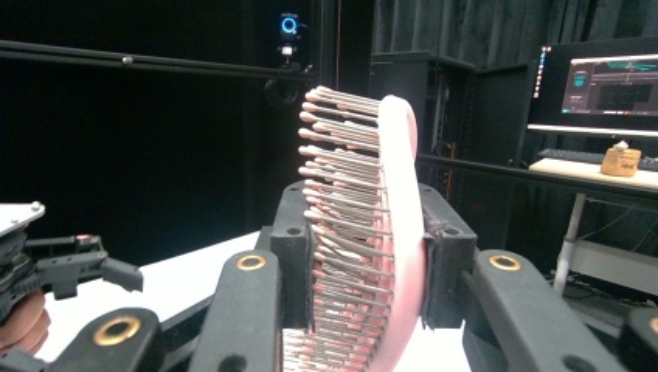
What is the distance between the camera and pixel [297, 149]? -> I'd estimate 62.3 in.
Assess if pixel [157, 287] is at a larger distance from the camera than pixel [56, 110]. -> no
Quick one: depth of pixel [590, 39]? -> It's 63.3 in away.
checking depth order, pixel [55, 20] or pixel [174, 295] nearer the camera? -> I'd say pixel [174, 295].
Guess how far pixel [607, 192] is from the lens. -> That's 35.2 in.
